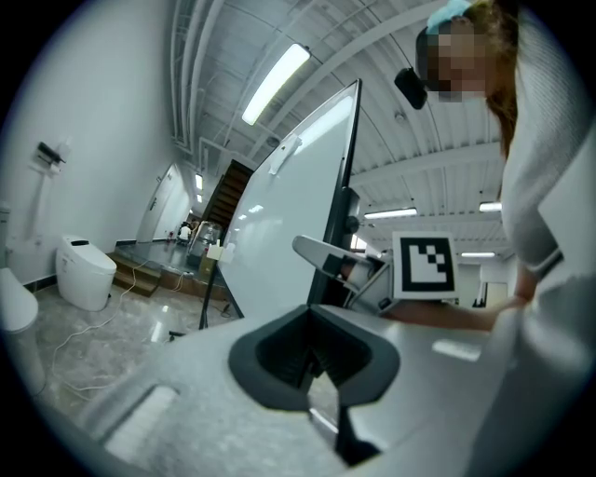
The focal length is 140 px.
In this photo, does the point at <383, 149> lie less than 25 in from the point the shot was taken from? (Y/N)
N.
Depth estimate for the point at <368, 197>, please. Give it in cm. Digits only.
276.2
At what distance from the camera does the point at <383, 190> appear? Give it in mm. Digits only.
2369
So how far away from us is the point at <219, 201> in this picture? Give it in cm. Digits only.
328.2
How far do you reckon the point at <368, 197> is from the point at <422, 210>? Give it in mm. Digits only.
1228
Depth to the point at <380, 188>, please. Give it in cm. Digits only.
235.3
